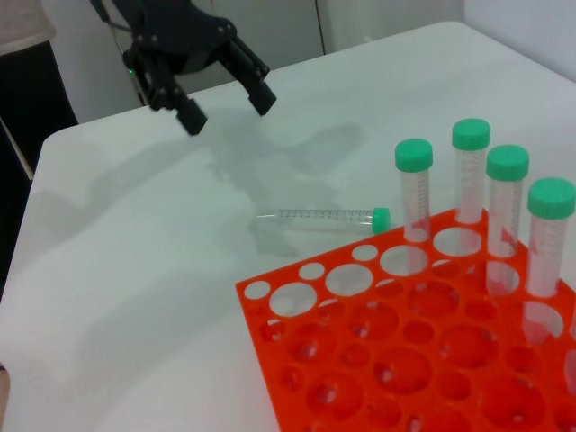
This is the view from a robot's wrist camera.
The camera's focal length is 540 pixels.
- What's the spatial distance between the spot at pixel (47, 278) and the spot at pixel (424, 365)?
[a] 35.3 cm [b] 20.4 cm
- a
- which of the spot at pixel (522, 83) and the spot at pixel (548, 382) does the camera see from farther away
[a] the spot at pixel (522, 83) [b] the spot at pixel (548, 382)
- a
- How far from the camera would you say the spot at pixel (47, 278) is?
[a] 31.0 cm [b] 19.6 cm [c] 77.9 cm [d] 49.2 cm
- d
- depth from camera for the spot at pixel (84, 199)
[a] 21.1 cm [b] 35.3 cm [c] 98.5 cm [d] 58.9 cm
- d
- How much distance separates the camera from the spot at pixel (424, 365)?
[a] 29.1 cm [b] 19.6 cm [c] 43.2 cm
- a
- How far does the camera sit from the spot at pixel (430, 289)?
[a] 32.9 cm [b] 63.8 cm
- a
- Checking: how far is the spot at pixel (157, 77) from my camera right now?
[a] 37.4 cm [b] 18.7 cm
- a
